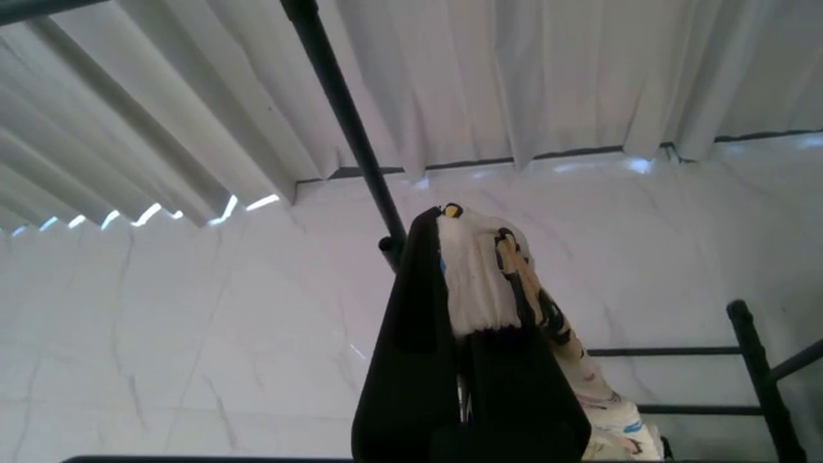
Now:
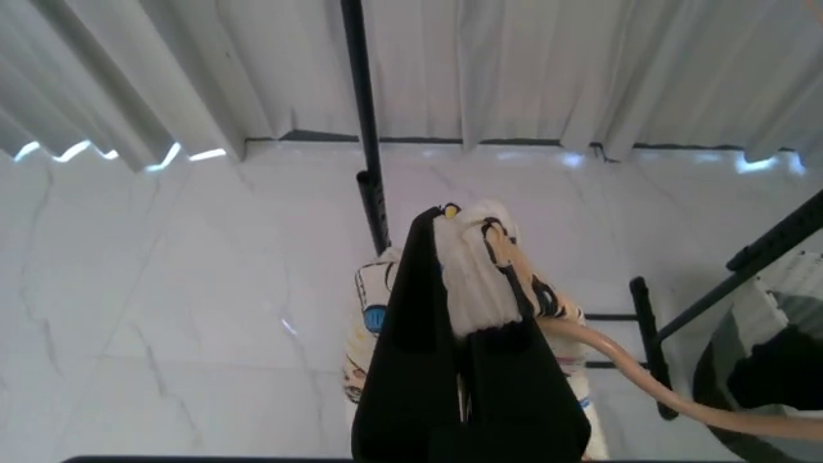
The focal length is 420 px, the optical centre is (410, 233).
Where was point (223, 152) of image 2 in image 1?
[276, 198]
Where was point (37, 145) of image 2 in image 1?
[117, 214]
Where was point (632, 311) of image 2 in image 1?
[733, 343]
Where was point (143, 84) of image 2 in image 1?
[196, 146]
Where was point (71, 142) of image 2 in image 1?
[143, 207]
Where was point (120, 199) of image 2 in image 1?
[188, 254]
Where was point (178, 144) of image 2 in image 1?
[234, 197]
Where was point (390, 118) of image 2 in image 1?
[434, 146]
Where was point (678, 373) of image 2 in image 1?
[805, 423]
